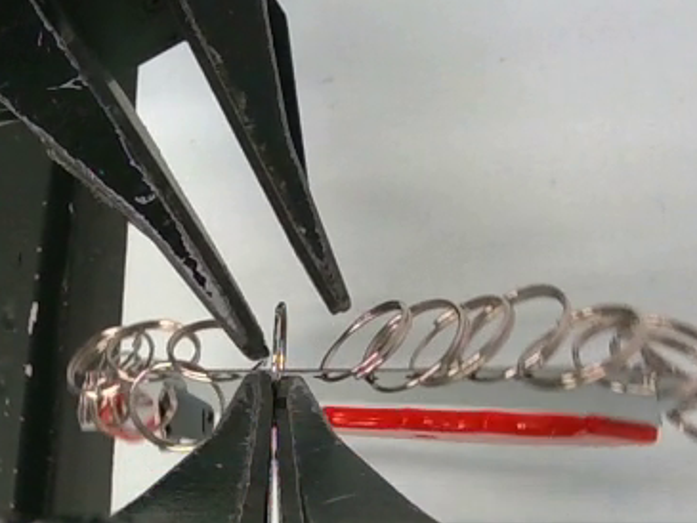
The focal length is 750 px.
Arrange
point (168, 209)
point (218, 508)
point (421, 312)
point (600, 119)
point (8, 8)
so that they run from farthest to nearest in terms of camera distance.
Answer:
point (600, 119) > point (421, 312) > point (168, 209) > point (8, 8) > point (218, 508)

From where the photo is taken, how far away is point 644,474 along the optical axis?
27.3 cm

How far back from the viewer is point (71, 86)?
0.131m

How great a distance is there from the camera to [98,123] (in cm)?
13.4

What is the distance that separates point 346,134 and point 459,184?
0.056 meters

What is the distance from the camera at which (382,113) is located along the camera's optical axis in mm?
345

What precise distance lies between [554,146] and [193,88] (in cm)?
17.0

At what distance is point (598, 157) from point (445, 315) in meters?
0.097

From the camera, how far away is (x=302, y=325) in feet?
1.016

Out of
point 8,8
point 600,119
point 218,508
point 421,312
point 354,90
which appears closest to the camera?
point 218,508

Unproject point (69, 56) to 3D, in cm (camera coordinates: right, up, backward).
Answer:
(-4.9, 3.6, -12.9)

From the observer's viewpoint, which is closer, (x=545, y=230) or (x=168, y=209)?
(x=168, y=209)

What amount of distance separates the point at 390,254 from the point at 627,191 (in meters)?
0.099

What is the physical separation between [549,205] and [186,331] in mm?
157

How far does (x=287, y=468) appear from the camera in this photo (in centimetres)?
9.5

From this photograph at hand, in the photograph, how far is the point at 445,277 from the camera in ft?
1.019

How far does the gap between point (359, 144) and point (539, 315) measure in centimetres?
10.9

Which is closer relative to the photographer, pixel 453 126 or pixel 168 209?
pixel 168 209

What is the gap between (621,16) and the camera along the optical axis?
34.8cm

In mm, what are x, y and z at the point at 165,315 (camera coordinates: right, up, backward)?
(-80, -24, -320)

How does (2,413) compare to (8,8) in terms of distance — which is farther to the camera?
(2,413)

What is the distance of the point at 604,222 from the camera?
1.024 feet

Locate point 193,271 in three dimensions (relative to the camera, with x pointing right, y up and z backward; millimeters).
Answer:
(-31, -2, -149)
